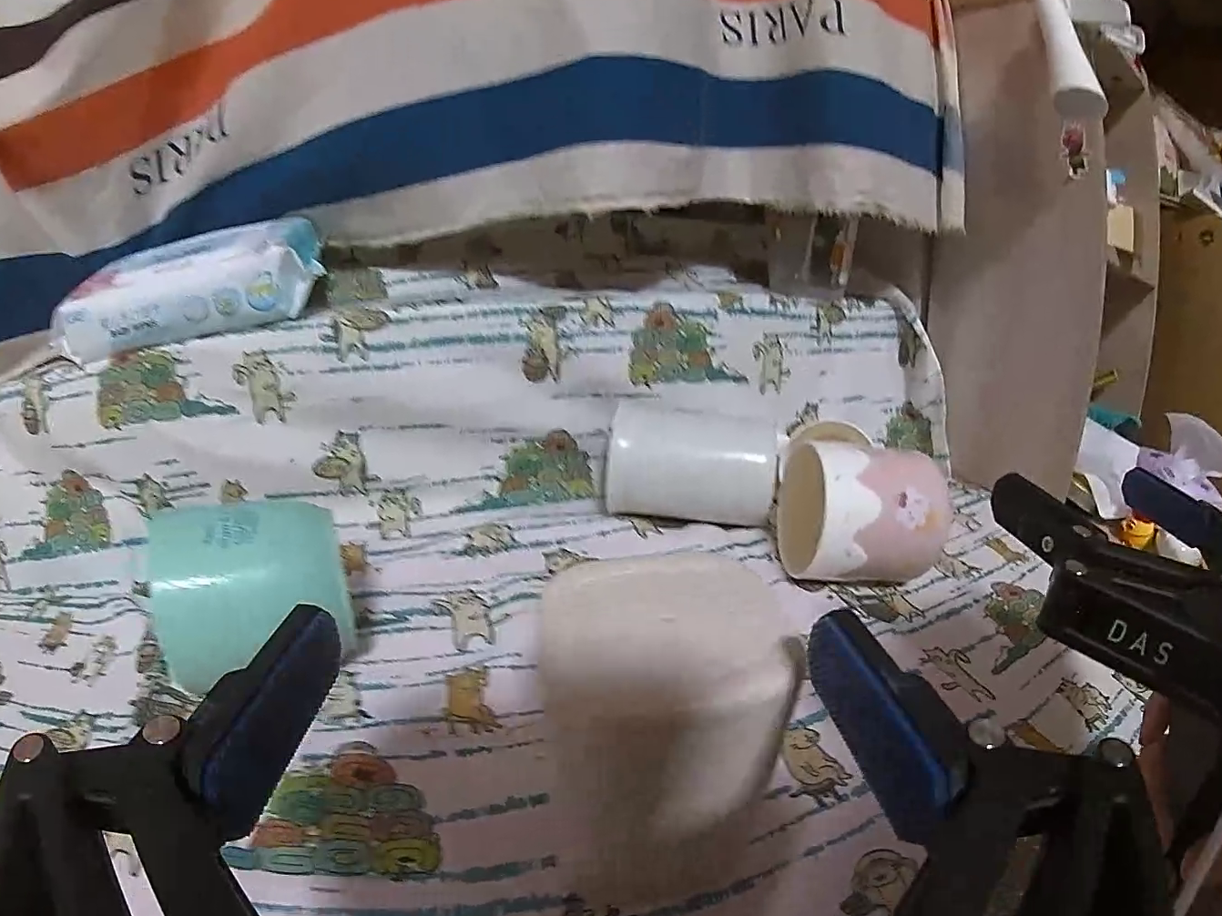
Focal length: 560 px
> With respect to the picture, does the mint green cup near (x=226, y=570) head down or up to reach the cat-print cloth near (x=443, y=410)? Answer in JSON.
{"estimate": "up"}
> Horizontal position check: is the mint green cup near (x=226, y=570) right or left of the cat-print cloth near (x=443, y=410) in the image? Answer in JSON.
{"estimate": "left"}
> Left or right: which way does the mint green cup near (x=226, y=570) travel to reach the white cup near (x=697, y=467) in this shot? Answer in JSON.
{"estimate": "right"}
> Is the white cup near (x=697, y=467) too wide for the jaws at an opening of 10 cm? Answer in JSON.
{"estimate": false}
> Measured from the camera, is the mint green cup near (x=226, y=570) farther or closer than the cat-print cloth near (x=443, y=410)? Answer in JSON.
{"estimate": "closer"}
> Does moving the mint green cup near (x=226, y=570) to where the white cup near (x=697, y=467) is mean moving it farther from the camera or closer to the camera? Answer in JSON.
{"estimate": "farther"}
